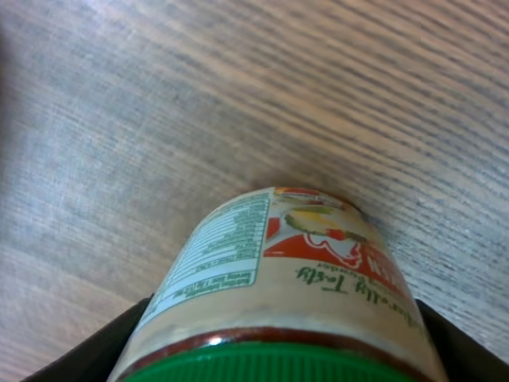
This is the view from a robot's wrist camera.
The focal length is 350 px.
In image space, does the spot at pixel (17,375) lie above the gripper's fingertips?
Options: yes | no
no
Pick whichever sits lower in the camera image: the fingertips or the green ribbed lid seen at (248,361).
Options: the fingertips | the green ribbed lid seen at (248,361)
the green ribbed lid seen at (248,361)
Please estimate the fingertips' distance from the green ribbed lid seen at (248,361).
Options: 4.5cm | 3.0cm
4.5cm
